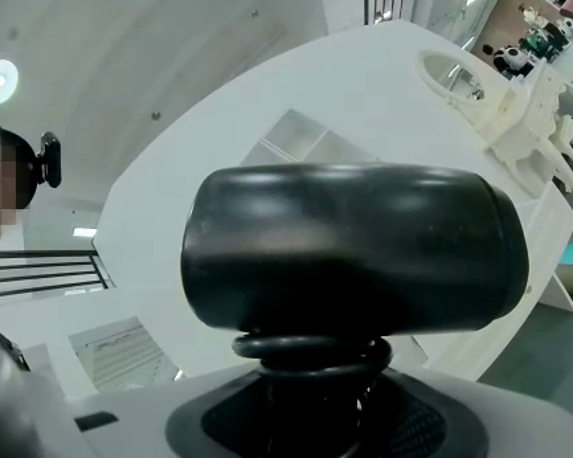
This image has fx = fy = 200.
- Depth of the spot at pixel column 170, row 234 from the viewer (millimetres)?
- 1681 mm
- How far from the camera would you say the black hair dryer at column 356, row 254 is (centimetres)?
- 6.3 cm
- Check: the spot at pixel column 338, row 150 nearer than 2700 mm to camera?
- Yes
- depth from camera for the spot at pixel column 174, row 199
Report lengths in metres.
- 1.702 m
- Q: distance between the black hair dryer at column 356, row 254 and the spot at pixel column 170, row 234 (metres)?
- 1.923 m
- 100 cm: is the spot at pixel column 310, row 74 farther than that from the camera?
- Yes
